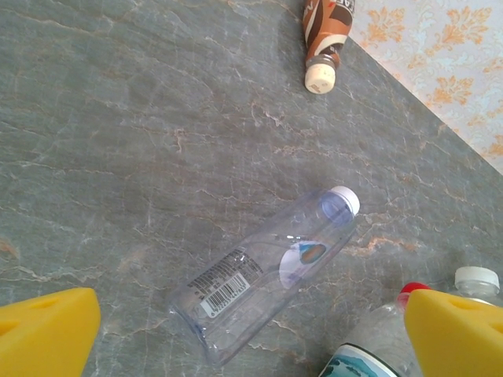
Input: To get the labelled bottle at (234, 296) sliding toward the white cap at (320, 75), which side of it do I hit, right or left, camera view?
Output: left
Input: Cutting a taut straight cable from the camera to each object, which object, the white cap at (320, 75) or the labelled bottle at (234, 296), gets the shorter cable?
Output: the labelled bottle
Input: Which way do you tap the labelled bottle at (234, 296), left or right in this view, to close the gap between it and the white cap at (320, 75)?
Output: right
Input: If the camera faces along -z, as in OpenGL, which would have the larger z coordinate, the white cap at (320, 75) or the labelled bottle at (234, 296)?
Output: the labelled bottle
